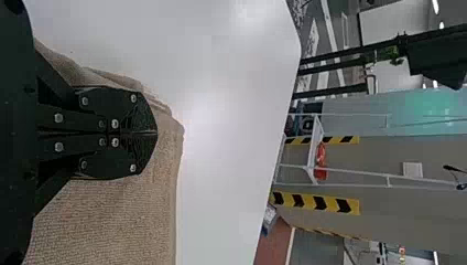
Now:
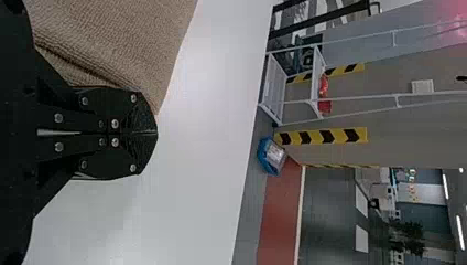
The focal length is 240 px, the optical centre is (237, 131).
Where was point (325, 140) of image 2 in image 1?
[317, 207]
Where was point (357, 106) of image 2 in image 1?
[351, 178]
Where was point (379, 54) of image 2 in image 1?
[374, 131]
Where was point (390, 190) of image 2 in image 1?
[379, 260]
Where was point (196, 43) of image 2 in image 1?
[227, 159]
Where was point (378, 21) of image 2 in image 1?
[374, 102]
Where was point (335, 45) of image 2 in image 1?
[334, 118]
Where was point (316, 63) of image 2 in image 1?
[315, 131]
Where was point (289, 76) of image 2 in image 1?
[288, 137]
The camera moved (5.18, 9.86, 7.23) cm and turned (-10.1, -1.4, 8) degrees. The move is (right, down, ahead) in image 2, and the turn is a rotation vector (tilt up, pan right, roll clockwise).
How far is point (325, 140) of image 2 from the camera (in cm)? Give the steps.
Same point in image 1: (317, 207)
Lens distortion: small
Corrected for the turn = (317, 207) rotated by (10.1, 1.4, -8) degrees = (327, 151)
Parallax in y = 151 − 140 = 11 px
Pixels from centre = 151 − 131 = 20 px
Depth = (focal length × move down − pixels from centre × move ahead) ÷ parallax = (240 × 9.86 − 20 × 7.23) ÷ 11 = (2366.4 − 144.6) ÷ 11 = 2221.8 ÷ 11 = 202.0 cm
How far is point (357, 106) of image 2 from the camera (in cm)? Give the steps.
Same point in image 1: (351, 178)
Lens distortion: small
Corrected for the turn = (351, 178) rotated by (10.1, 1.4, -8) degrees = (359, 119)
Parallax in y = 119 − 106 = 13 px
Pixels from centre = 119 − 131 = -12 px
Depth = (focal length × move down − pixels from centre × move ahead) ÷ parallax = (240 × 9.86 − (-12) × 7.23) ÷ 13 = (2366.4 − (-86.76)) ÷ 13 = 2453.16 ÷ 13 = 188.7 cm
